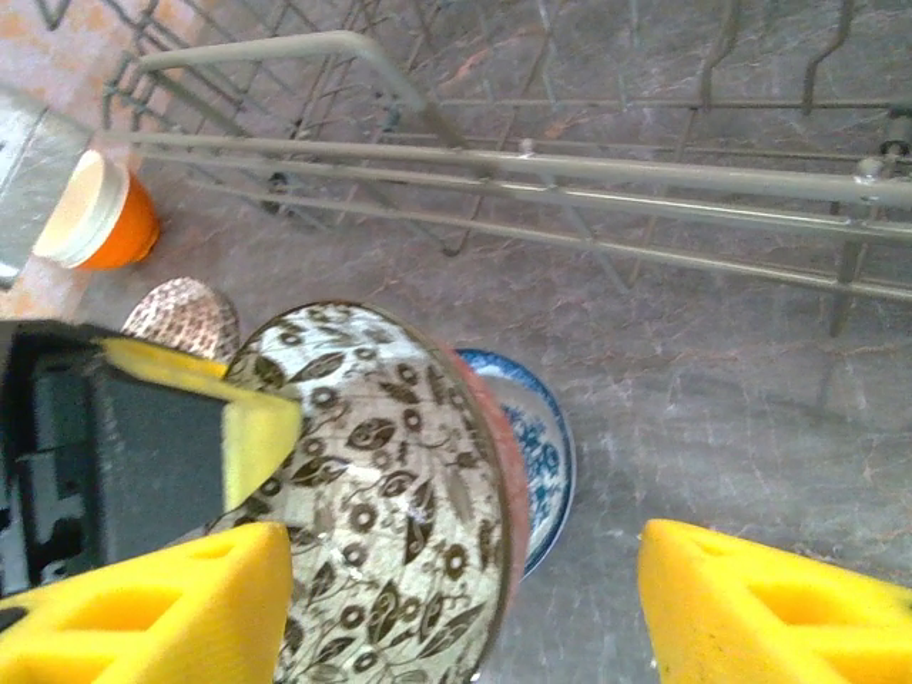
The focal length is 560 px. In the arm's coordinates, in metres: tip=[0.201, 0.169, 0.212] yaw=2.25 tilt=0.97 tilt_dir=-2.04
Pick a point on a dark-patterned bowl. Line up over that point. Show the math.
Dark-patterned bowl: pixel (391, 498)
Spot straight below the gripper: (685, 561)
Error right in the image ≈ -0.076 m
Error up in the image ≈ 0.020 m
Image right, in the arm's axes = (cos(yaw), sin(yaw)) = (cos(2.25), sin(2.25)) = (-0.628, 0.778)
Image up, in the arm's axes = (-sin(yaw), cos(yaw)) = (-0.778, -0.628)
Move = error right × image right + error up × image up = -0.076 × (-0.628, 0.778) + 0.020 × (-0.778, -0.628) = (0.032, -0.072) m
New position = tip + move = (0.201, 0.169) + (0.032, -0.072) = (0.233, 0.097) m
Length of the move = √(0.032² + (-0.072)²) = 0.079 m
Already lined up (within 0.02 m)? 0.079 ≥ 0.02, so no
